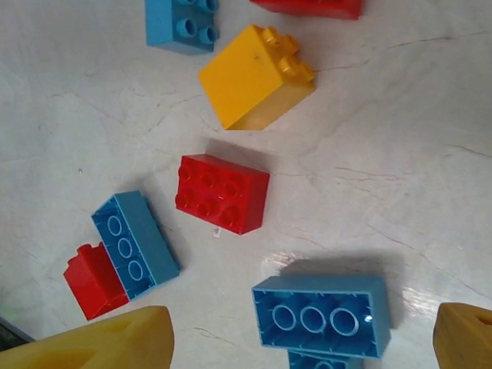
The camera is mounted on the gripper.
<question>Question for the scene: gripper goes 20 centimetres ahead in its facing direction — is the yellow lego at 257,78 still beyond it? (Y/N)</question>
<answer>N</answer>
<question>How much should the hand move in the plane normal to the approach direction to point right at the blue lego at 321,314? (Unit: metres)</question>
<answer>0.01 metres to the right and 0.06 metres down</answer>
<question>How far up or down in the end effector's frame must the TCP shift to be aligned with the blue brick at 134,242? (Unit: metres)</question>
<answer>0.07 metres down</answer>
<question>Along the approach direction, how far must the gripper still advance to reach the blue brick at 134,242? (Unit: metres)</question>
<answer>0.13 metres</answer>
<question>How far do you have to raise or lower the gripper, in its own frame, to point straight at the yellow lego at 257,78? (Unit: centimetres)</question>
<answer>4 centimetres up</answer>
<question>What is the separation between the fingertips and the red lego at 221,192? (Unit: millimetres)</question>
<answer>117 millimetres</answer>
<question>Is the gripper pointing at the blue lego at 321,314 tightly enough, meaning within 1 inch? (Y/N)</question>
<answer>N</answer>
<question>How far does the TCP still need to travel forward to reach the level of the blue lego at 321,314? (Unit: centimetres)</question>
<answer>6 centimetres</answer>
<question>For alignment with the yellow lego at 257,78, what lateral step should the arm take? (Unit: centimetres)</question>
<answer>2 centimetres to the left</answer>
